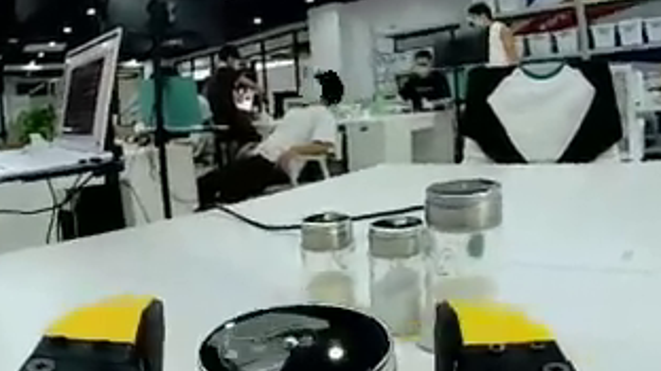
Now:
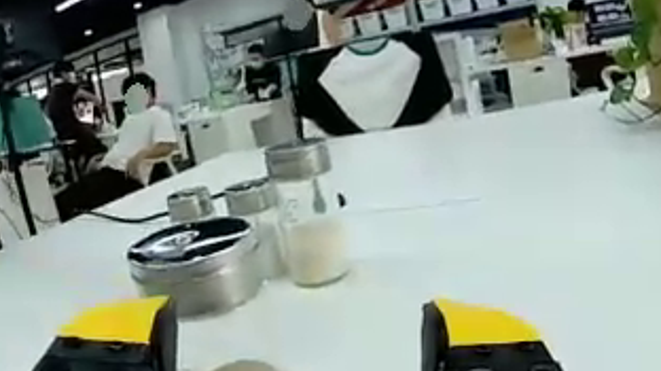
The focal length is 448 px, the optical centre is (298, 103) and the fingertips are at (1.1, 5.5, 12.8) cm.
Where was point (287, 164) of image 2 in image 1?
[451, 211]
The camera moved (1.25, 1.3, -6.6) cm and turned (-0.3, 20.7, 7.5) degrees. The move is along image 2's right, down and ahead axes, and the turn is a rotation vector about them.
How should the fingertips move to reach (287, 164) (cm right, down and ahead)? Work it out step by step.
Match in image 1: (451, 211)
Lens distortion: too large to triangulate
Depth by eye: about 35.6 cm
Right of the camera = (x - centre x) * depth / focal length = (287 - 298) * 35.6 / 448 = -0.9 cm
Down from the camera = (y - centre y) * depth / focal length = (164 - 103) * 35.6 / 448 = 4.8 cm
Offset = (right, down, depth) - fingertips = (-0.9, 4.8, 35.6) - (1.1, 5.5, 12.8) = (-2.0, -0.7, 22.8) cm
Between the fingers? no
